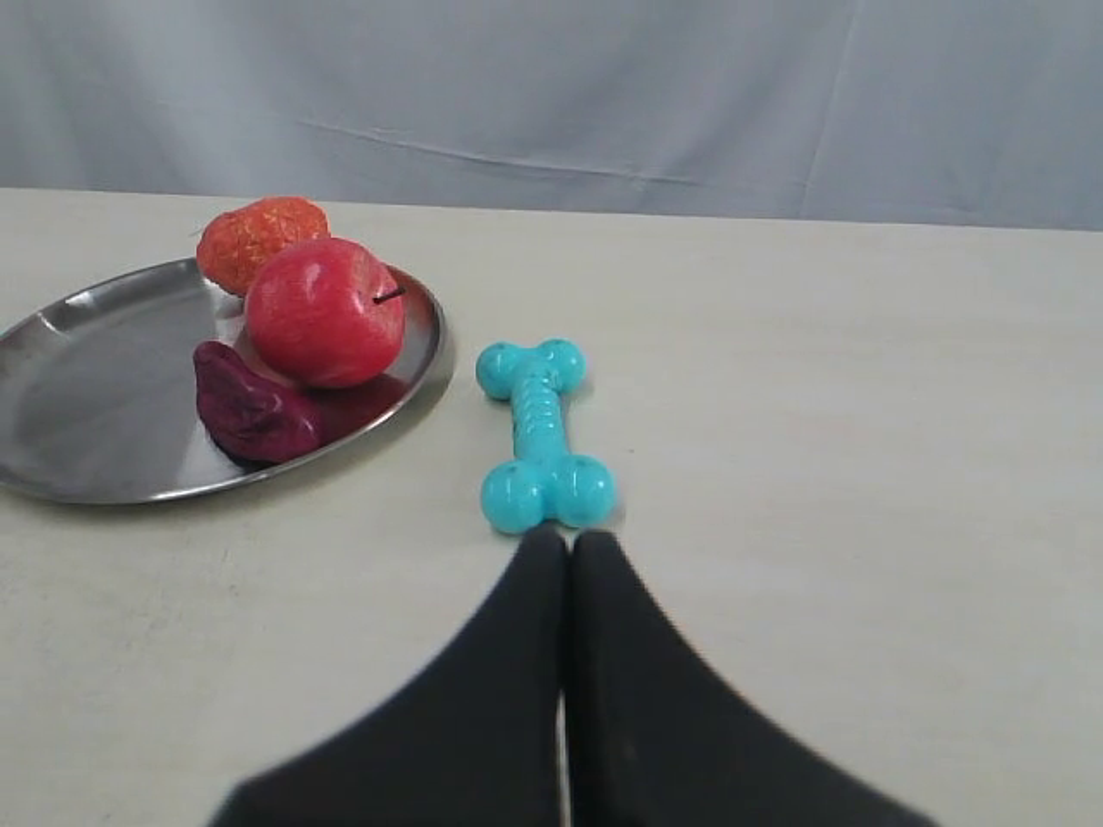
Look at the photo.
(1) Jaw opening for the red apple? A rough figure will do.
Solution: 8 cm
